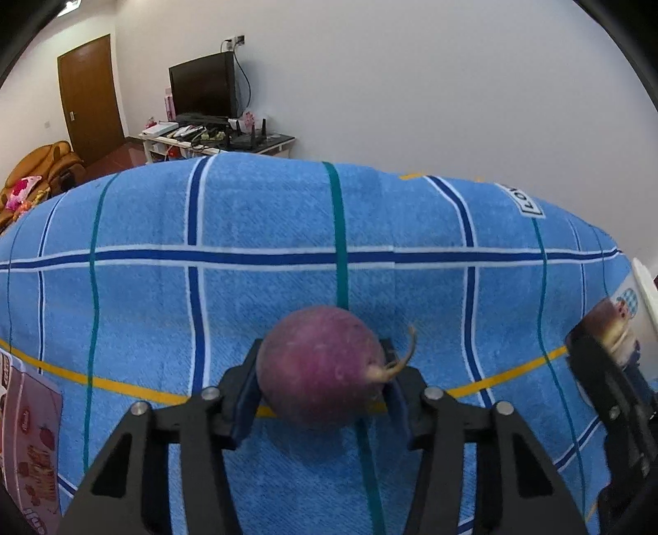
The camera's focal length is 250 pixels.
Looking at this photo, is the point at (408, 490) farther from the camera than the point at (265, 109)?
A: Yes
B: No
B
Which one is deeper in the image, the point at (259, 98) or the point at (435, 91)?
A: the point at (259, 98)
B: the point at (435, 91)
A
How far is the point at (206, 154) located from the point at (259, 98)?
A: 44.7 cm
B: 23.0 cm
A
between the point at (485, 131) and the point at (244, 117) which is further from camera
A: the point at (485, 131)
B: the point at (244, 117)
B
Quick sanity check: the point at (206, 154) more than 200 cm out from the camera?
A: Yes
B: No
B
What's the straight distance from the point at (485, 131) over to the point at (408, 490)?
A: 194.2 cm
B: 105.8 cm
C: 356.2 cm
B
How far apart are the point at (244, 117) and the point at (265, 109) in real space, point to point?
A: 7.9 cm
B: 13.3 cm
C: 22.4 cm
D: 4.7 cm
B
